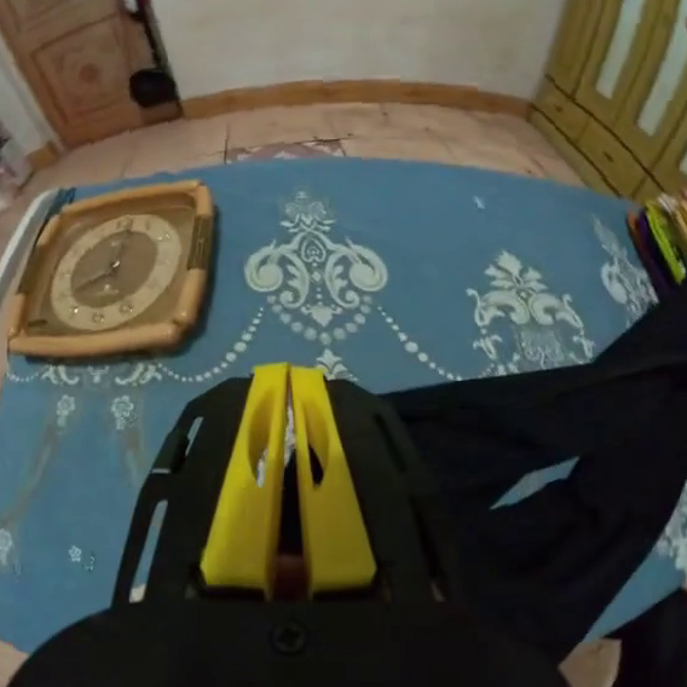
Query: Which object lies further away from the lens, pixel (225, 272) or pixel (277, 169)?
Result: pixel (277, 169)
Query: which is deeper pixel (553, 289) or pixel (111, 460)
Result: pixel (553, 289)
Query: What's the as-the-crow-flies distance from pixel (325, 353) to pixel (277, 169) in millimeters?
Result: 553
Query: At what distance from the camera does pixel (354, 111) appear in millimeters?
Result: 2317
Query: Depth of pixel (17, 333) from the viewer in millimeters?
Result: 486
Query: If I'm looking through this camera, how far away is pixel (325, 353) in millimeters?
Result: 618
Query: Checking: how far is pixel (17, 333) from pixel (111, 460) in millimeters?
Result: 349
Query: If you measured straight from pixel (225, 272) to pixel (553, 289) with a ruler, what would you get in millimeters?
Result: 755
